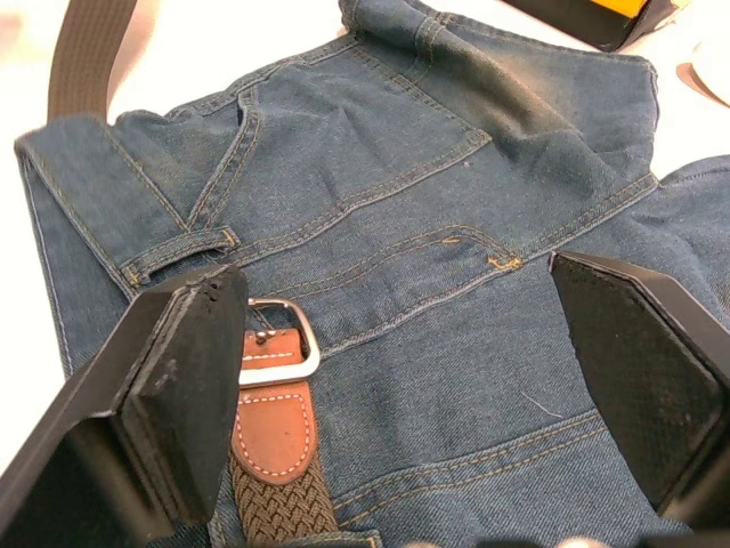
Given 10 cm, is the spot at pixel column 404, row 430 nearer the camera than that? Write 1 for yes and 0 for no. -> 0
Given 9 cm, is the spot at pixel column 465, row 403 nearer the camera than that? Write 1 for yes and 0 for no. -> 0
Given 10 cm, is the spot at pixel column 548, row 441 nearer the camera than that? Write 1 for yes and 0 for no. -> 0
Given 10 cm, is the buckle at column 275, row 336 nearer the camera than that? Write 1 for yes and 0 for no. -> 0
